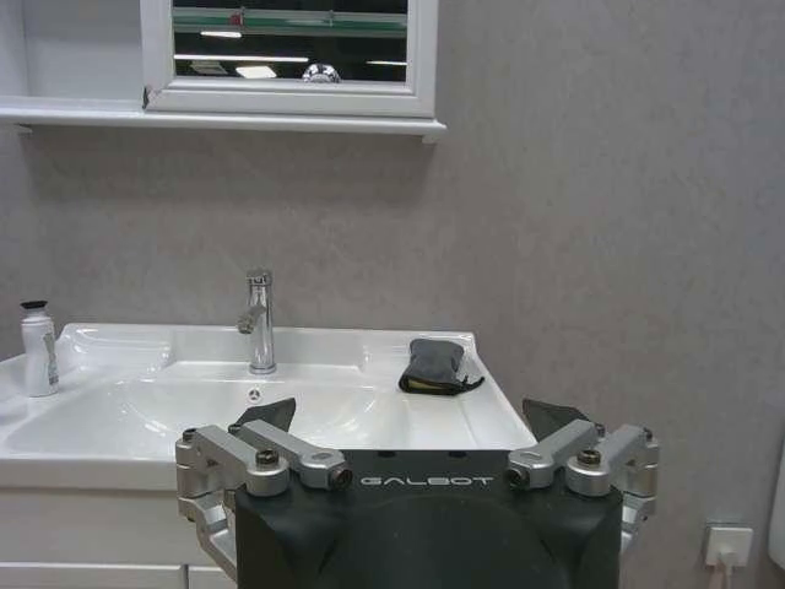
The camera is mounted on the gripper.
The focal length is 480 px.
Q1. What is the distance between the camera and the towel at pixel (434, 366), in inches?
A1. 31.9 in

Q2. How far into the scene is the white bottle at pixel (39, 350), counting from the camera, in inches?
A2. 28.5 in

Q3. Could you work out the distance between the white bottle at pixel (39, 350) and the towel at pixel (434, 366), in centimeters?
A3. 61.7 cm

